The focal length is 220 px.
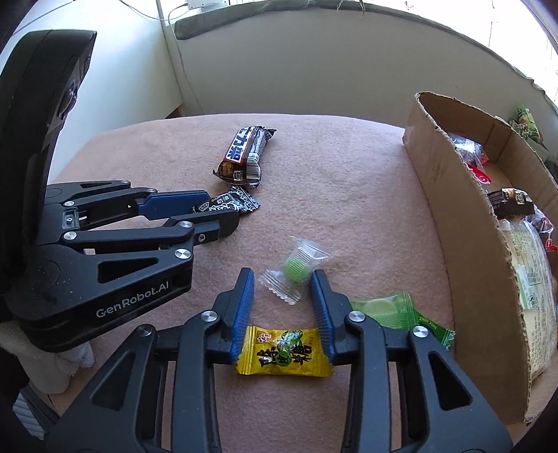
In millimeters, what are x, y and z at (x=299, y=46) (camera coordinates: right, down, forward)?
(55, -480, 430)

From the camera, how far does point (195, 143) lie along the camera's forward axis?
220 millimetres

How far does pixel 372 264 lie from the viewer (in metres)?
0.12

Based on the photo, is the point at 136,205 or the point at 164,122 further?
the point at 164,122

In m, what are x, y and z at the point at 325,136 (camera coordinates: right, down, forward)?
(0.047, -0.092, 0.203)

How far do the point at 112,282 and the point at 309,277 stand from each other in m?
0.10

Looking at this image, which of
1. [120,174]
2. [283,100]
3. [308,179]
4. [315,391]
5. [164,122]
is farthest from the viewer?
[283,100]

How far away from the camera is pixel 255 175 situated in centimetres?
16.8

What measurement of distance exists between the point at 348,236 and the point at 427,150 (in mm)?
94

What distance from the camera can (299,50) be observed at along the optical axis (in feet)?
1.45

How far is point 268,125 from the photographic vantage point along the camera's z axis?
0.741ft

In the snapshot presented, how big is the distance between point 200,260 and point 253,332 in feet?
0.20

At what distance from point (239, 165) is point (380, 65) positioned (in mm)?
552

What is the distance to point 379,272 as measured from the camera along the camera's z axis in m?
0.12

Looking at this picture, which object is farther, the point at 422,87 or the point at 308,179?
the point at 422,87

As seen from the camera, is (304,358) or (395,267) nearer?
(304,358)

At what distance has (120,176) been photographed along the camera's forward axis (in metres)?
0.21

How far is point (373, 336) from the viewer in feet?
0.21

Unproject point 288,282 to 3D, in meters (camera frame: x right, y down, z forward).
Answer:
(0.006, 0.032, 0.122)

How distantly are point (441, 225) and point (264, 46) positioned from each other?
61.2cm

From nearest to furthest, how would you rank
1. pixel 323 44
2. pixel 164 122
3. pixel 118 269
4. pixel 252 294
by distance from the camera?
pixel 118 269 → pixel 252 294 → pixel 164 122 → pixel 323 44

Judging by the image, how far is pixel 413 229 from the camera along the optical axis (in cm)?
13.4

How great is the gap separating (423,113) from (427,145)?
0.98 inches
